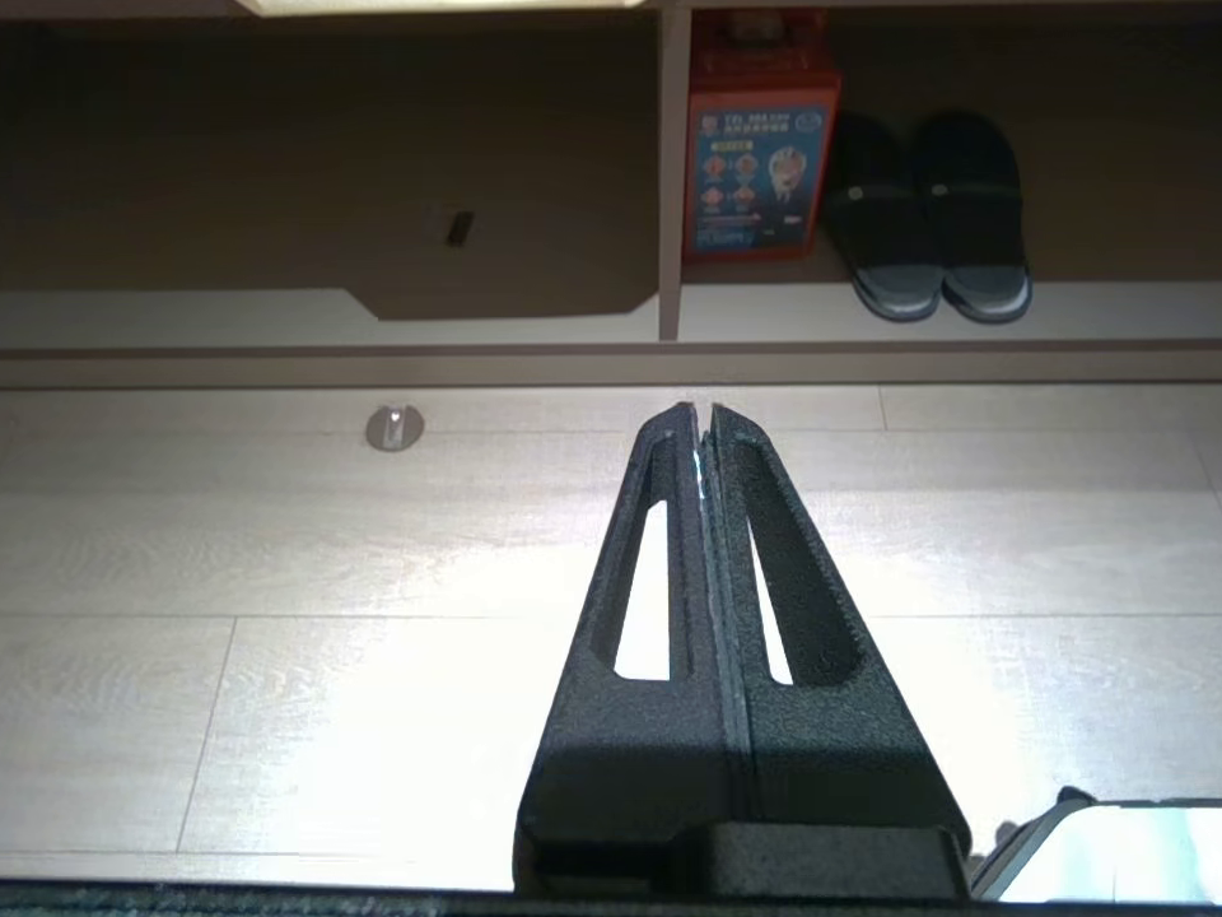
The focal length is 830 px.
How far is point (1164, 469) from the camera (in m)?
0.811
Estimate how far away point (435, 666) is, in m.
0.726
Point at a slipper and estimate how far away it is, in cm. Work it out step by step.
Position in the image: (876, 227)
Opposite edges: (829, 233), (919, 202)
Apparent size = sqrt((919 - 829)^2 + (233 - 202)^2) = 95 px
Physical size: about 9.6 cm
Depth = focal length * physical size / apparent size = 830 * 9.6 / 95 = 83.9 cm
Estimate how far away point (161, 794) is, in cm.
67.6
